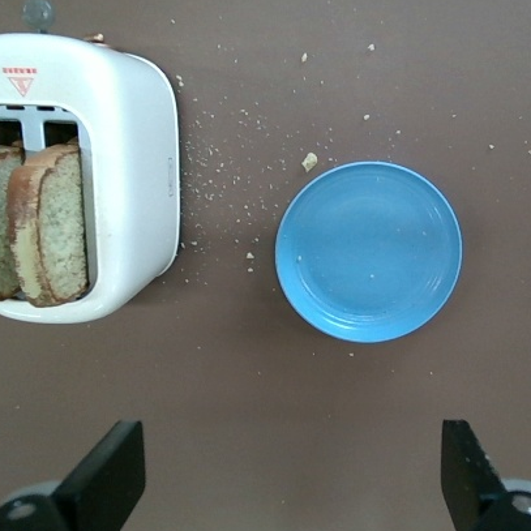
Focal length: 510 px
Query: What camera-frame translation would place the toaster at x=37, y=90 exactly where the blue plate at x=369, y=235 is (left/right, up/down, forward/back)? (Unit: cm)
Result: 25.5 right, 10.3 down, 19.0 forward
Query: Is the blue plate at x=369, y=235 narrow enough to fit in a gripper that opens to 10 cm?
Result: no
